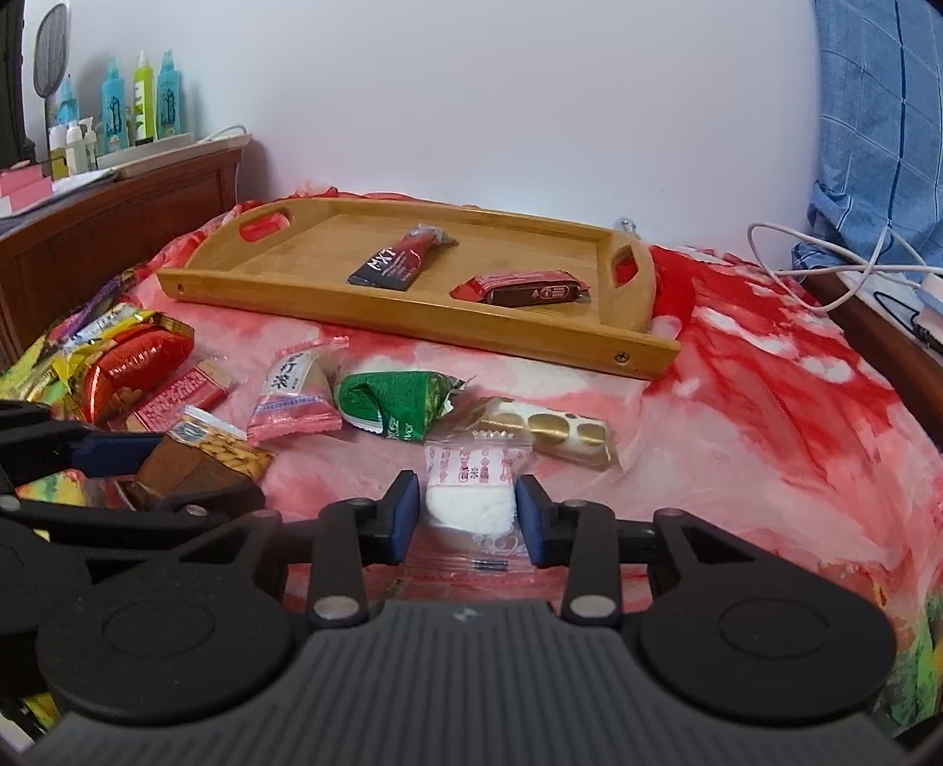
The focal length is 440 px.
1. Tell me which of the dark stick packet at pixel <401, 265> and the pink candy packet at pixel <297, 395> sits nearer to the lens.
The pink candy packet.
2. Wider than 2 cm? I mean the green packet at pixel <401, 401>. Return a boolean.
True
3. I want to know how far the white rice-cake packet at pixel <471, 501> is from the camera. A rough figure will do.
13 cm.
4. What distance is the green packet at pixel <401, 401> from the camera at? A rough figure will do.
18 cm.
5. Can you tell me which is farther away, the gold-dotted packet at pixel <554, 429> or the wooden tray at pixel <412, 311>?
The wooden tray.
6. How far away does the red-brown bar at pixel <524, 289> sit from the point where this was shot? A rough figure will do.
27 cm.
